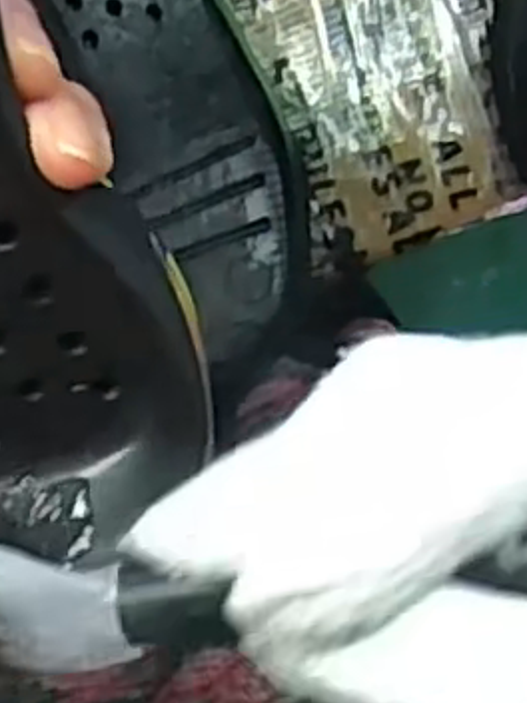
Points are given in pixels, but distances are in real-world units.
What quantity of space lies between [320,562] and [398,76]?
0.394m

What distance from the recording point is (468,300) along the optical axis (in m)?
1.308

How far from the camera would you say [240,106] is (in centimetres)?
49.7

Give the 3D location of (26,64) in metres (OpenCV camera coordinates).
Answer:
(-0.041, -0.050, 0.204)

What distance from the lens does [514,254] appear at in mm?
1277

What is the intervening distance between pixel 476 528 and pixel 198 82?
1.126 ft

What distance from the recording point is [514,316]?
129.7 cm

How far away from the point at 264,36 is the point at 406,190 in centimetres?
9.7

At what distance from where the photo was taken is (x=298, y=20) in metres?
0.545

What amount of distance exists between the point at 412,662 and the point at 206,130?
13.47 inches

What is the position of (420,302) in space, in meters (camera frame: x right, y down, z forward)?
(0.172, -0.055, 1.323)

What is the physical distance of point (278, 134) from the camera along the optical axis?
0.497 meters

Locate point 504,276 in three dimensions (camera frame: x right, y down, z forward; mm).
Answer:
(256, -81, 1288)

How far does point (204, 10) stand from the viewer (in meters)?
0.489

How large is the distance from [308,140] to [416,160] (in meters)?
0.050

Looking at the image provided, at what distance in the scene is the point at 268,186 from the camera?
501mm

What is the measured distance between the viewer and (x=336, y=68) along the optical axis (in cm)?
54.6

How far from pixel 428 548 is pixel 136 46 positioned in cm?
35.1
